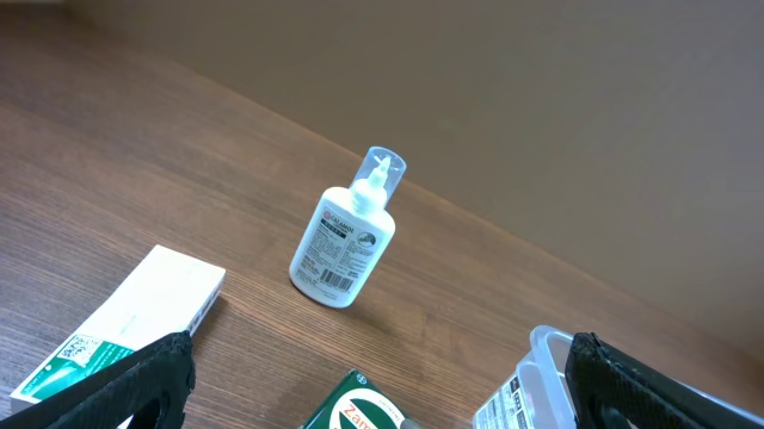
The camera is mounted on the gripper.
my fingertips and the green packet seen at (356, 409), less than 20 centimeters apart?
yep
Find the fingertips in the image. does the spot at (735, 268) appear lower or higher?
higher
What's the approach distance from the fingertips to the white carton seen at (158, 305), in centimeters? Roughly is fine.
about 11 centimeters
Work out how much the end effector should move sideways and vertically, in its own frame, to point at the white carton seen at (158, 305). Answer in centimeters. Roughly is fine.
14 centimeters to the left and 8 centimeters down
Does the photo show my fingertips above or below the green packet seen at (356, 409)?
above
